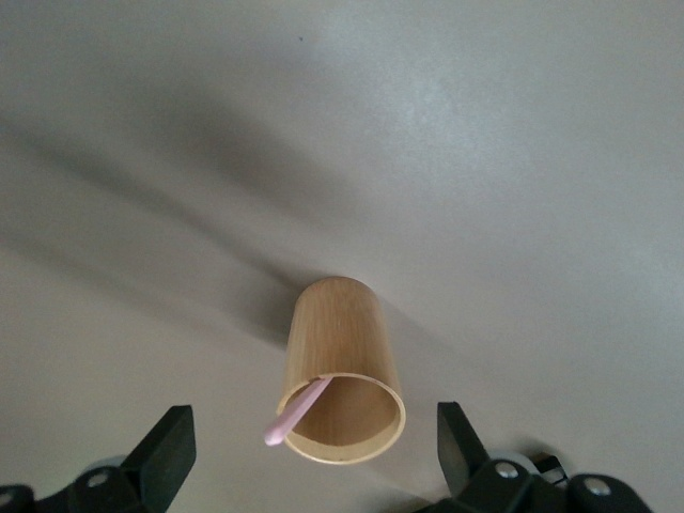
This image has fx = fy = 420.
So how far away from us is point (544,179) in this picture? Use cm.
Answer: 32.5
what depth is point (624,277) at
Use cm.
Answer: 36.3
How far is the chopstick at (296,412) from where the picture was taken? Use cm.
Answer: 19.3
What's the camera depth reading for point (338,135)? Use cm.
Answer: 30.7
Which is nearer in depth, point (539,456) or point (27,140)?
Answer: point (27,140)
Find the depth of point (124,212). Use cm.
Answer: 32.7
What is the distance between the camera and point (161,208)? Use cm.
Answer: 32.7
